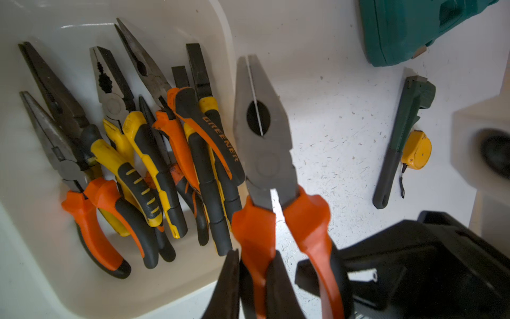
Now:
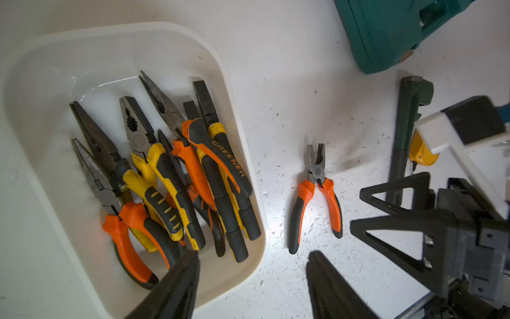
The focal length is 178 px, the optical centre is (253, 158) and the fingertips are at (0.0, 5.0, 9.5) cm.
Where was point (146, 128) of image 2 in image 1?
[123, 91]
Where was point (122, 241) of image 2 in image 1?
[87, 223]
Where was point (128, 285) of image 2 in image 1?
[94, 272]
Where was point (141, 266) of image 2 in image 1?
[110, 251]
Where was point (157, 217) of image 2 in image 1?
[132, 198]
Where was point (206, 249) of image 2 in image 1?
[188, 236]
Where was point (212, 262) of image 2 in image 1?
[193, 251]
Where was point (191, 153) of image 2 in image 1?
[177, 129]
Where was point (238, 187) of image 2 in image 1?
[229, 173]
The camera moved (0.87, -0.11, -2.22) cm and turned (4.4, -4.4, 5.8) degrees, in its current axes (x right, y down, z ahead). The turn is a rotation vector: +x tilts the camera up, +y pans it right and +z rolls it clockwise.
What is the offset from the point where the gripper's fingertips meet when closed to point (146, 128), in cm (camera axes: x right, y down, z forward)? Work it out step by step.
Same point in image 1: (123, 91)
Lens distortion: small
Without the rotation = (123, 91) rotated by (-4.4, 4.4, -5.8) degrees = (141, 121)
Disparity in y = 121 - 128 = -7 px, too small to triangulate
Depth ~ 18.5 cm
Right of the camera ~ -11.2 cm
Down from the camera ~ -2.9 cm
From the fingertips = (right, down, depth) - fingertips = (-11.2, -2.9, 18.5) - (0.0, 5.0, 9.5) = (-11.2, -7.9, 9.0) cm
Would the fingertips close on that exact spot? no
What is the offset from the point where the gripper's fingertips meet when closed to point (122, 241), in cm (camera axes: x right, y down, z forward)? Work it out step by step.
Same point in image 1: (87, 223)
Lens distortion: small
Without the rotation = (87, 223) rotated by (-4.4, 4.4, -5.8) degrees = (114, 250)
Disparity in y = 250 - 241 = 9 px, too small to triangulate
Depth ~ 18.0 cm
Right of the camera ~ -13.3 cm
Down from the camera ~ 7.9 cm
From the fingertips = (right, down, depth) - fingertips = (-13.3, 7.9, 18.0) - (0.0, 5.0, 9.5) = (-13.3, 2.9, 8.5) cm
Would the fingertips close on that exact spot? no
